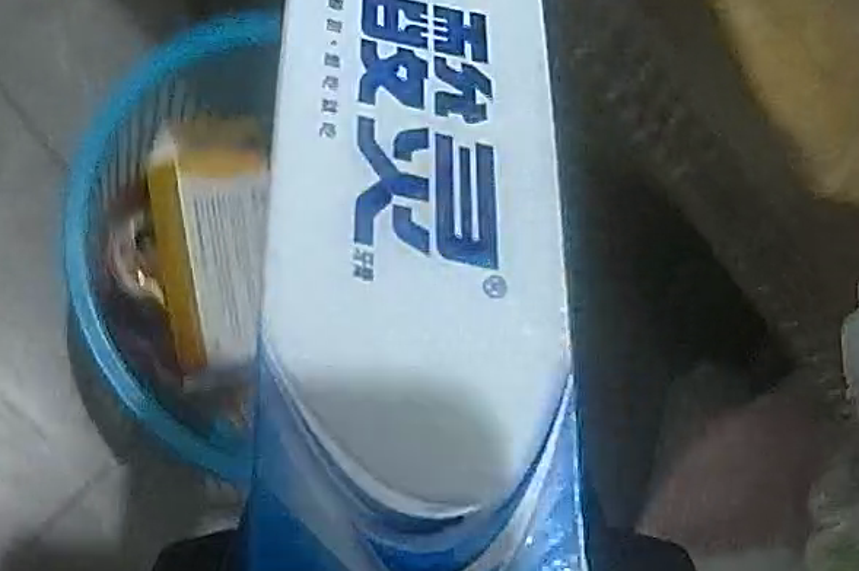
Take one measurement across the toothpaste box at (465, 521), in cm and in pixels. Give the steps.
True size ~ 3.3 cm
Endpoints: (244, 515), (588, 525)
Size in the image = sqrt((588 - 244)**2 + (525 - 515)**2) = 344 px
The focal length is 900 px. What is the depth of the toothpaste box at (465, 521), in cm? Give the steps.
Distance from the camera = focal length * true size / size in the image = 900 * 3.3 / 344 = 8.6 cm
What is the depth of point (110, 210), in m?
0.477
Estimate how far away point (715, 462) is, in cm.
68.9
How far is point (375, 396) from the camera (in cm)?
8.8
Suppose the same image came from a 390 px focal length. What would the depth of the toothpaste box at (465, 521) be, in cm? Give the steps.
Distance from the camera = focal length * true size / size in the image = 390 * 3.3 / 344 = 3.7 cm
